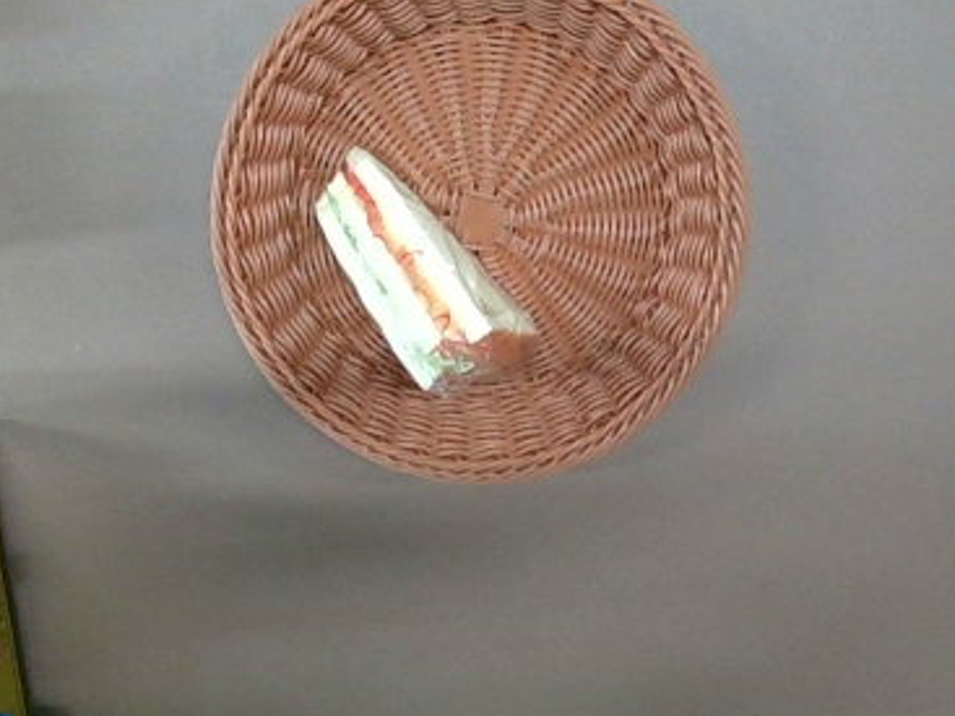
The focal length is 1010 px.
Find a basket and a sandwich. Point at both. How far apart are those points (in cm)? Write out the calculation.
Basket: pixel (480, 209), depth ≈ 58.6 cm
Sandwich: pixel (420, 274), depth ≈ 51.4 cm
Offset in the image plane ≈ 5.6 cm
Depth offset = 58.6 - 51.4 = 7.2 cm
Distance = sqrt(offset in the image plane^2 + depth offset^2) = sqrt(5.6^2 + 7.2^2) = 9.1 cm
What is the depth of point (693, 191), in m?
0.57
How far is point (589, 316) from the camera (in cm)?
60.9
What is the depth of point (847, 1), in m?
0.58
